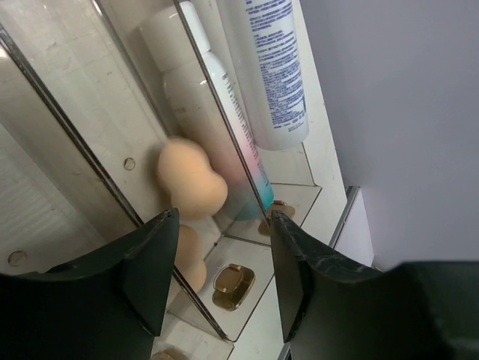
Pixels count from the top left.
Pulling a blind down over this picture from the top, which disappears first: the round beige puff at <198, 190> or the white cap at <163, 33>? The white cap
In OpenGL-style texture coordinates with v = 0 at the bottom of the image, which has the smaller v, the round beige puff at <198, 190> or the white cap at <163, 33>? The round beige puff
